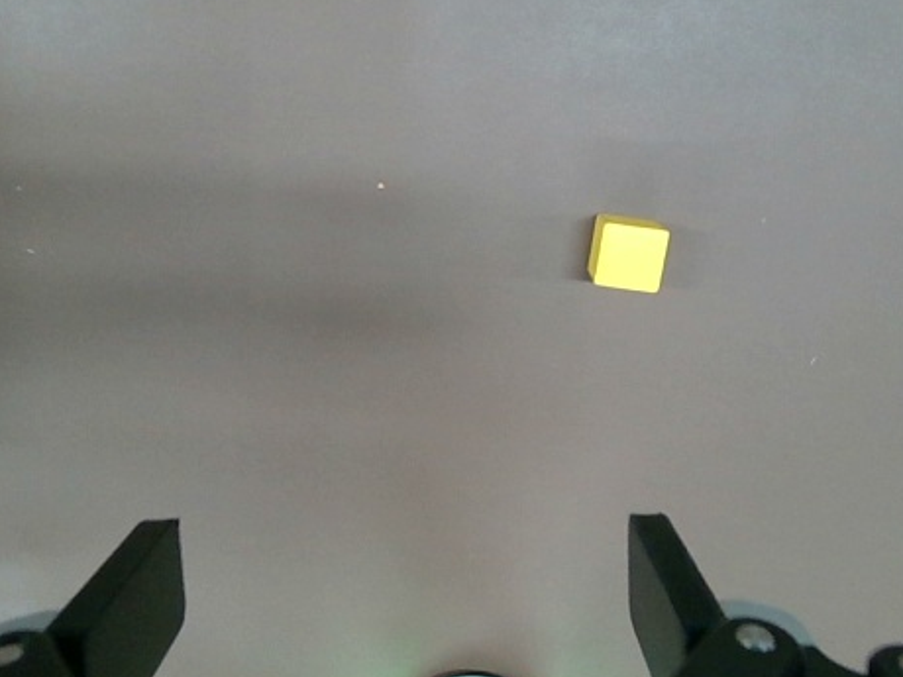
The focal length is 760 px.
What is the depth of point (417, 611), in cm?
71.5
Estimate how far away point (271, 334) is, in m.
0.66
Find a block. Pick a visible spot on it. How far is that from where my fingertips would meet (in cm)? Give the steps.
Where the fingertips would meet: pixel (406, 530), depth ≈ 16.4 cm
Block: pixel (627, 254), depth ≈ 57.9 cm
Ahead = object depth - fingertip depth = 57.9 - 16.4 = 41.5 cm
Right of the fingertips ≈ 14.1 cm
Down from the fingertips ≈ -6.0 cm
Total distance = sqrt(ahead^2 + right^2 + down^2) = sqrt(41.5^2 + 14.1^2 + (-6.0)^2) = 44.2 cm
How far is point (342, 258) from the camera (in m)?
0.64
